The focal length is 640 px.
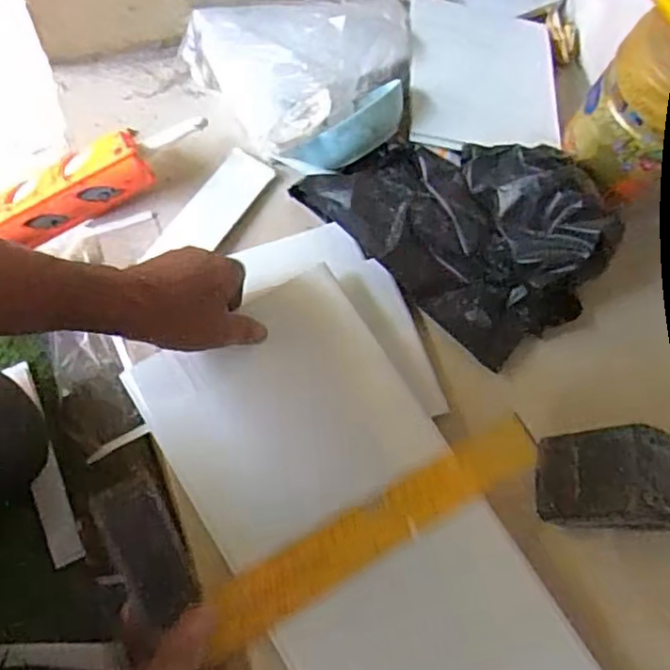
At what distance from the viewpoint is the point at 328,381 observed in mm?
594

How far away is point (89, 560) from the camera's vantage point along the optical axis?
0.607 m

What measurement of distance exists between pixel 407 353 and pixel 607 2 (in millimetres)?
523

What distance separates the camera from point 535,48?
79.7cm

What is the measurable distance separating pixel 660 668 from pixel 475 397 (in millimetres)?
290

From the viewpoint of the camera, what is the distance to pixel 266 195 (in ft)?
2.183

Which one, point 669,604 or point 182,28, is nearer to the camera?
point 669,604

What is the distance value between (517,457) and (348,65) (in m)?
0.434

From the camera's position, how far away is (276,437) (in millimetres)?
585

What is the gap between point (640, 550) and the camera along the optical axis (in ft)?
2.001

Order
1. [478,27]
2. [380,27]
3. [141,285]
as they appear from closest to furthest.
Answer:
[141,285] → [380,27] → [478,27]

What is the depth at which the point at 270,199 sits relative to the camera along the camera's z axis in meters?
0.667

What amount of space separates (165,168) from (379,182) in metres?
0.218

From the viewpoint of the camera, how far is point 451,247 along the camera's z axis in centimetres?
64.2

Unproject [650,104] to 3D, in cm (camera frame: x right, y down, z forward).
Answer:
(29.7, -21.6, 59.9)

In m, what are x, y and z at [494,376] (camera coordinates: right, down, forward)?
(0.157, 0.041, 0.625)

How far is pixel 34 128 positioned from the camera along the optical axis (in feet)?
2.477

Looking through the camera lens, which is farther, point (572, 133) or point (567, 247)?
point (572, 133)

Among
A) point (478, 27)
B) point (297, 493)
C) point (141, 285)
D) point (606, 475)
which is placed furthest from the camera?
point (478, 27)

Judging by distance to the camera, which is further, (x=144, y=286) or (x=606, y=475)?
(x=606, y=475)

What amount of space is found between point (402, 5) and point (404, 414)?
1.588 feet

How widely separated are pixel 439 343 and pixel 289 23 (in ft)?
1.184

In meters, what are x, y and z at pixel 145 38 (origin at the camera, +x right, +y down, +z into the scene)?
(-0.205, -0.322, 0.690)
